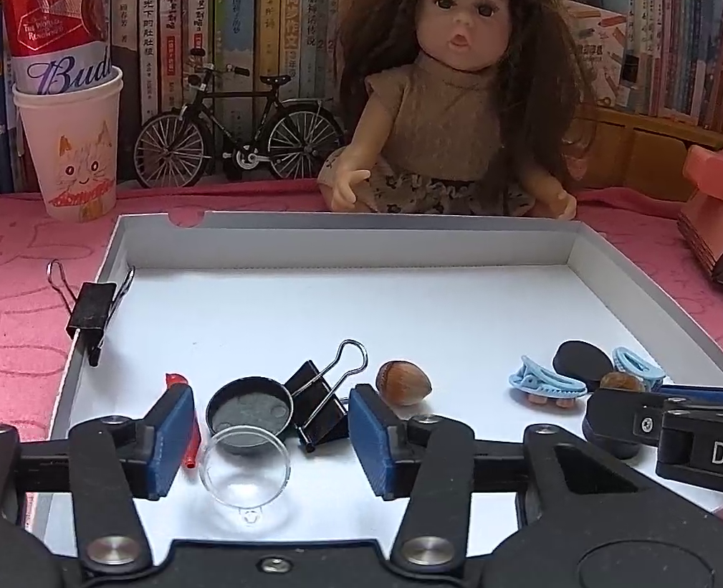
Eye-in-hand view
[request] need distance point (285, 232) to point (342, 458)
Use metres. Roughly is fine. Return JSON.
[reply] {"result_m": 0.14}
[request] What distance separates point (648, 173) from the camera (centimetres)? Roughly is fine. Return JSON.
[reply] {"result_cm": 51}
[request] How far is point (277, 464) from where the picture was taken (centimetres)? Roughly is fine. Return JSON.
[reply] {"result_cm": 19}
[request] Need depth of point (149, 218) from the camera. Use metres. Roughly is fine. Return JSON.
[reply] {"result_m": 0.27}
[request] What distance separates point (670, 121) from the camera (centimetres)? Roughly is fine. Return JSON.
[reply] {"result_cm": 52}
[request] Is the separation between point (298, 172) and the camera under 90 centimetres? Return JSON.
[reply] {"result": true}
